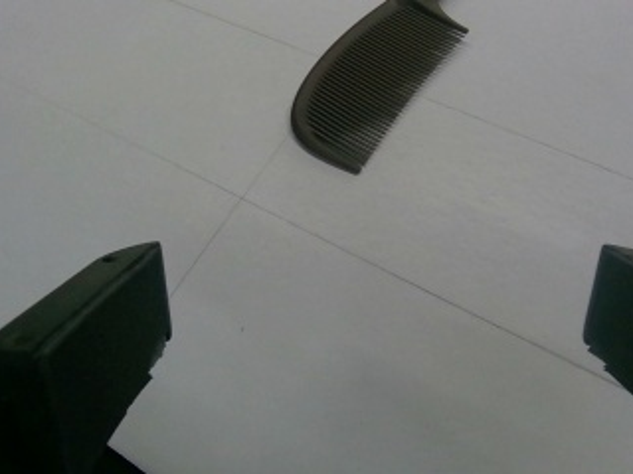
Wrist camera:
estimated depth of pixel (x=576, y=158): 0.195 metres
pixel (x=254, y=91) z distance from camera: 0.226 metres
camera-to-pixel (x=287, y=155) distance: 0.208 metres
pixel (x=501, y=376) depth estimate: 0.160 metres
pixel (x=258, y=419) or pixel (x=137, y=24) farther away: Pixel (x=137, y=24)
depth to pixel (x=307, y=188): 0.200 metres
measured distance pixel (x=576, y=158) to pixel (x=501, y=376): 0.109 metres
